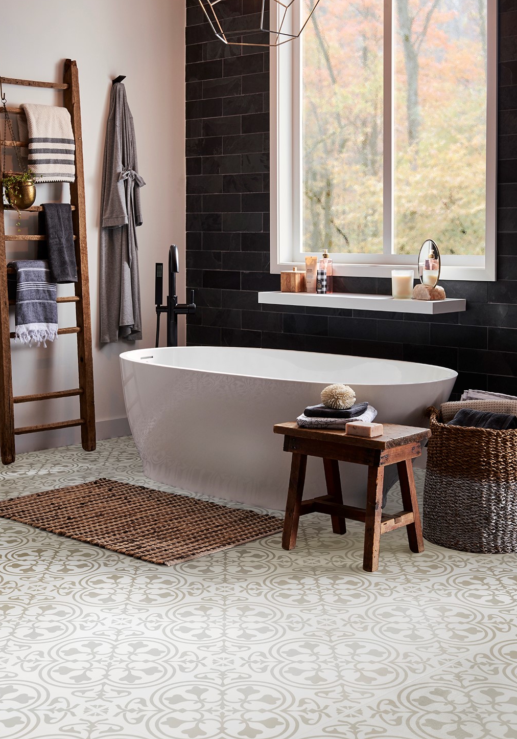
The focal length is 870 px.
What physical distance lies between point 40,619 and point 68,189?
3.12 meters

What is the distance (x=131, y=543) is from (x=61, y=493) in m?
0.88

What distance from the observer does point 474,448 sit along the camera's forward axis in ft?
11.0

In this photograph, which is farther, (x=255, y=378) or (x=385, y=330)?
(x=385, y=330)

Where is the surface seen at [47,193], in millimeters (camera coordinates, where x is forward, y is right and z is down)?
(5120, -1248, -1039)

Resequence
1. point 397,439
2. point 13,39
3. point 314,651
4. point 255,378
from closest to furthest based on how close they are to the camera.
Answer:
1. point 314,651
2. point 397,439
3. point 255,378
4. point 13,39

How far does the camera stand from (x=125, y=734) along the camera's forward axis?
6.84 ft

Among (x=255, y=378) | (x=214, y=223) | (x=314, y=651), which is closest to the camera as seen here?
(x=314, y=651)

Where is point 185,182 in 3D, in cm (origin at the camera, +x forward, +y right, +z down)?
(598, -50, -129)

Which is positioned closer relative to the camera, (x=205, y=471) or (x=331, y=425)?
(x=331, y=425)

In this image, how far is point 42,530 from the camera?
3.71 m

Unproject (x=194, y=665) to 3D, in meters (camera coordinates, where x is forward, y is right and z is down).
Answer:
(2.46, -0.18, 0.83)

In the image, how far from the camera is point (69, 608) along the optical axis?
2874 mm

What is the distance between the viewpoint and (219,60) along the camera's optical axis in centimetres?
567

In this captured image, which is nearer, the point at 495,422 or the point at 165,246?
the point at 495,422

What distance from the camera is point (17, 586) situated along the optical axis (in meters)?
3.06

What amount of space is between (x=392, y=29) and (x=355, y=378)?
1.97m

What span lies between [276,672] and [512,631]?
0.78 m

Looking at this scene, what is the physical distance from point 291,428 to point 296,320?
2110 mm

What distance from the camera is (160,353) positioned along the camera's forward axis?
4.99 metres

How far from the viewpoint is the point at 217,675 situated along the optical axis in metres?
2.40

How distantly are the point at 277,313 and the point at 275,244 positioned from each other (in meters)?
0.44

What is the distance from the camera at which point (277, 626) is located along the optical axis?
2726 millimetres
